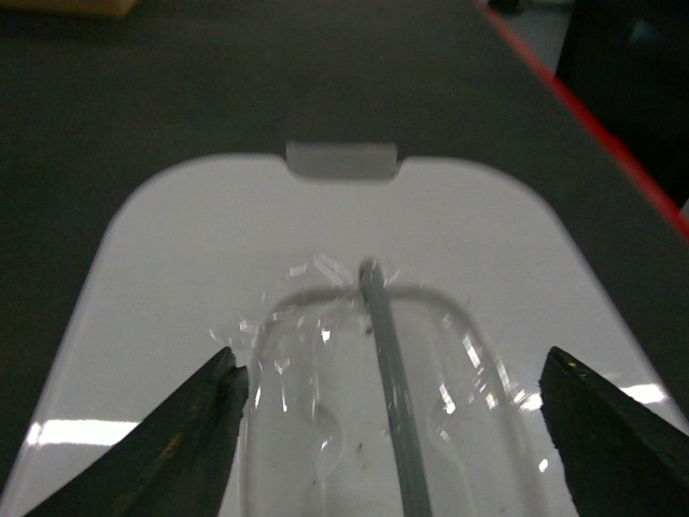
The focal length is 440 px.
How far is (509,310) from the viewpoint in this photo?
0.641ft

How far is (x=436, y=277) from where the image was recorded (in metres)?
0.203

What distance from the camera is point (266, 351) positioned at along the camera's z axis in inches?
6.67

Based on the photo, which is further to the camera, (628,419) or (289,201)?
(289,201)

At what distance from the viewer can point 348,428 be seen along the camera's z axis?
0.151 m

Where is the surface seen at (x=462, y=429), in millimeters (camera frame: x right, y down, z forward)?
(39, 58, 156)

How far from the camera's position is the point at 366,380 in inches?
6.54

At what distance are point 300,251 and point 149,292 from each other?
6.7 centimetres

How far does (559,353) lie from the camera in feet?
0.329

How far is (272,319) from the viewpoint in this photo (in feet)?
0.585

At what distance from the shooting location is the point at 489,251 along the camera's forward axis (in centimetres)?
21.9

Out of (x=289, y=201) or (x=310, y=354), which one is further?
(x=289, y=201)

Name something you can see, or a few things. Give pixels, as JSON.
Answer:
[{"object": "handle", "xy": [388, 367]}]

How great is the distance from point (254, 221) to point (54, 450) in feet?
0.396

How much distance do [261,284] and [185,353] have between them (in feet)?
0.139

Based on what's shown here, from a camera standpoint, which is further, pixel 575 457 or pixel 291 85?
pixel 291 85

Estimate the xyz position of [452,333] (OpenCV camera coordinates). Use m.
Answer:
(0.041, 0.027, 0.183)

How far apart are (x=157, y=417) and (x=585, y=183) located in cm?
53.7
